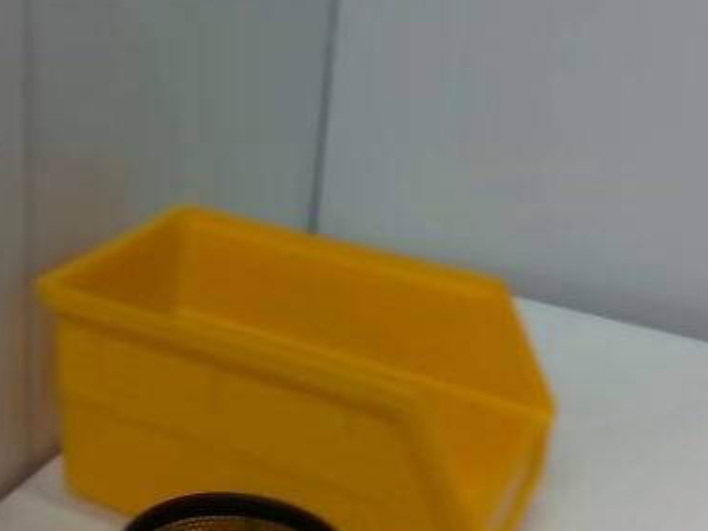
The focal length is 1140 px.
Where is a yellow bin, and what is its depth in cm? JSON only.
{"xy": [296, 385], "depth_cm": 48.3}
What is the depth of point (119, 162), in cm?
62.9
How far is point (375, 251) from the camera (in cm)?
59.6
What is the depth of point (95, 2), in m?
0.57
